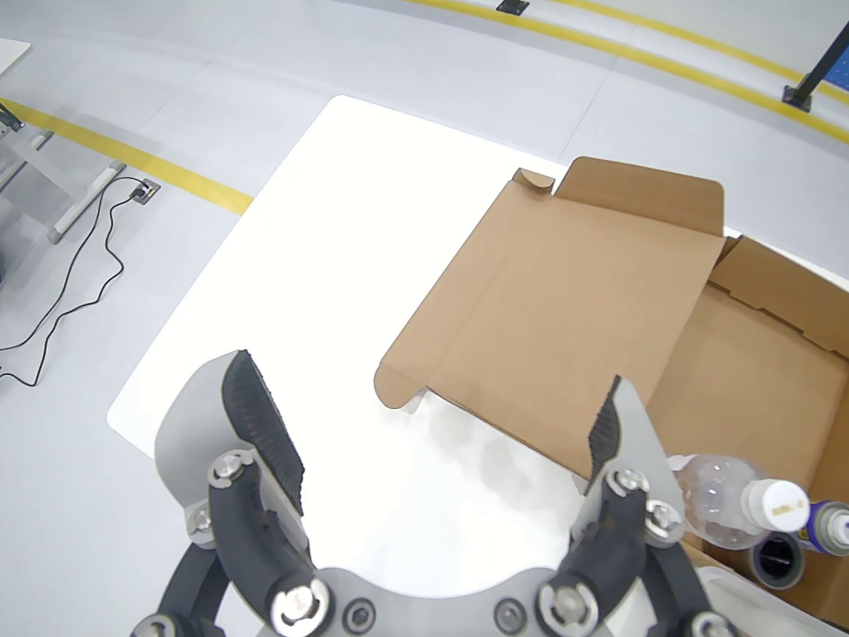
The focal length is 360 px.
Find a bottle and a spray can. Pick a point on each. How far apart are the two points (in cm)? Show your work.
Bottle: pixel (734, 505), depth ≈ 22.3 cm
Spray can: pixel (823, 530), depth ≈ 26.6 cm
Gap in the image plane ≈ 12.8 cm
Depth gap = 26.6 - 22.3 = 4.3 cm
Distance = √(gap in the image plane² + depth gap²) = √(12.8² + 4.3²) = 13.5 cm
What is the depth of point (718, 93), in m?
1.520
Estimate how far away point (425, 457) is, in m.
0.402
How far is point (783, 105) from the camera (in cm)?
147.2
